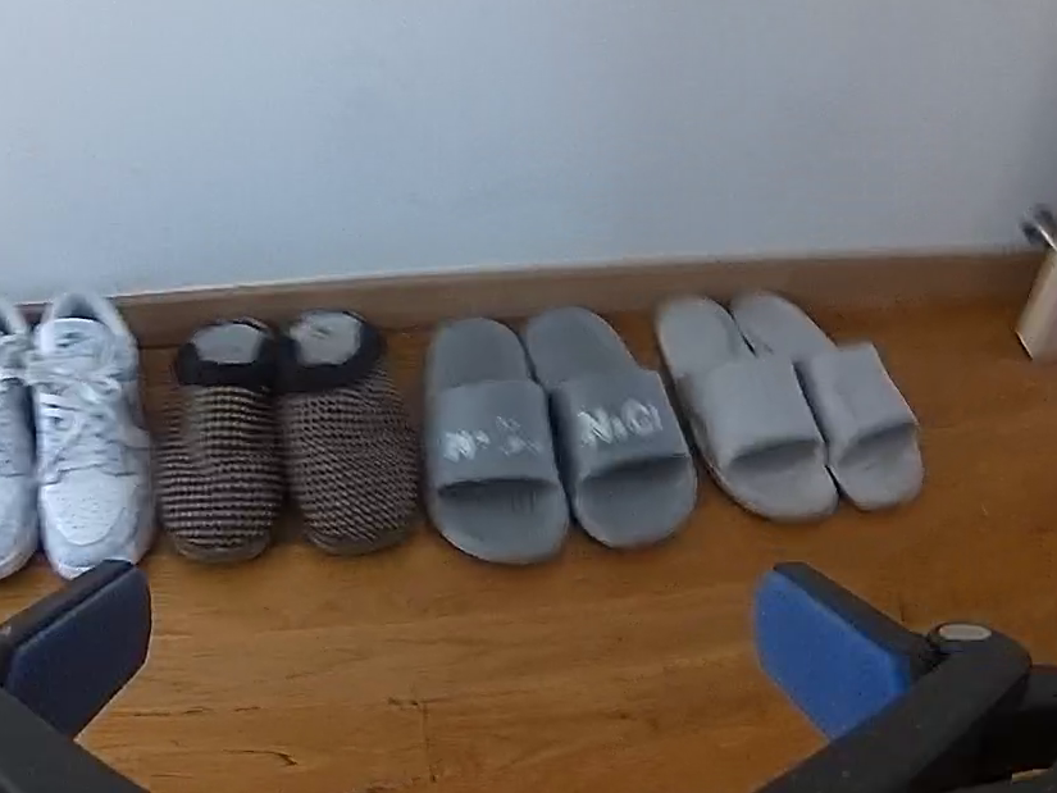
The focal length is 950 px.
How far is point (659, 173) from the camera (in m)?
0.84
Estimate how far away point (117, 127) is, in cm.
75.7
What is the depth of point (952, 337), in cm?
87.9
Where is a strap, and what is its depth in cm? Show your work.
Pixel: (484, 429)
Edge pixels: (426, 437), (551, 432)
Size in the image = sqrt((551 - 426)^2 + (437 - 432)^2) = 125 px
Actual size: about 9.5 cm
Distance = focal length * actual size / size in the image = 950 * 9.5 / 125 = 72.2 cm
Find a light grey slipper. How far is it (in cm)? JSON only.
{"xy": [755, 429], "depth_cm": 73.1}
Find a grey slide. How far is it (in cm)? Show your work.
Pixel: (627, 459)
Edge pixels: (558, 438), (672, 406)
Size in the image = sqrt((672 - 558)^2 + (438 - 406)^2) = 118 px
Actual size: about 9.5 cm
Distance = focal length * actual size / size in the image = 950 * 9.5 / 118 = 76.5 cm
